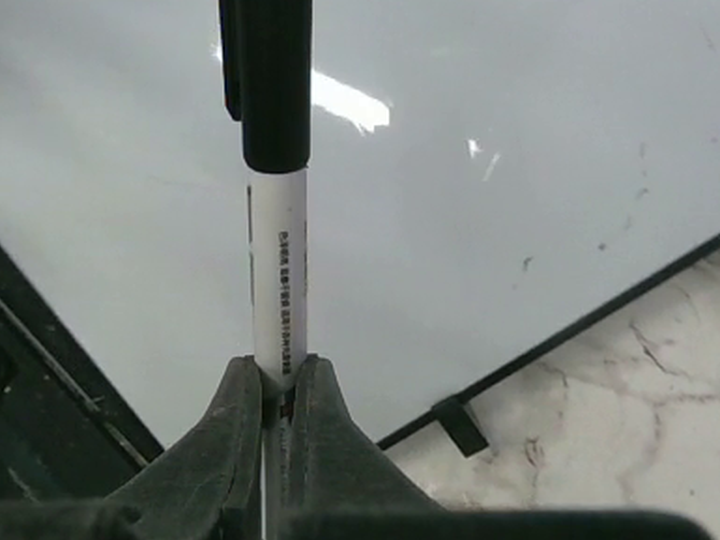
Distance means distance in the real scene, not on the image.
Q: Kindly provide the distance between the point at (144, 369) and the point at (649, 354).
A: 9.2 inches
Q: The point at (447, 352) — depth?
A: 13.0 inches
Q: Now find how far the point at (447, 352) is from the point at (322, 327).
A: 2.3 inches
